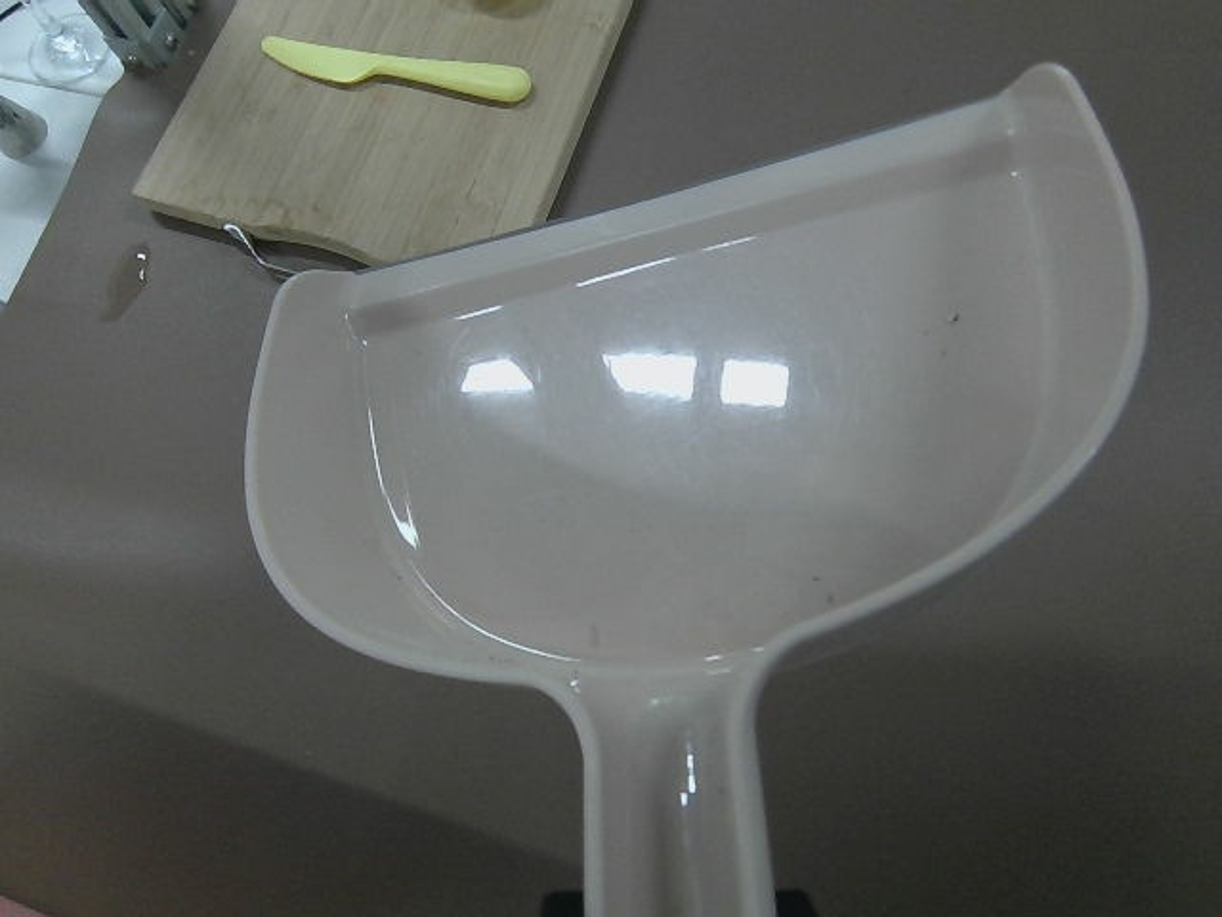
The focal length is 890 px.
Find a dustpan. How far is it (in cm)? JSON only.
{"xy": [617, 459], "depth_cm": 25.0}
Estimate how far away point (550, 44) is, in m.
0.522
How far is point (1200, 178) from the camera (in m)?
0.474
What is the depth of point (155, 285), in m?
0.516
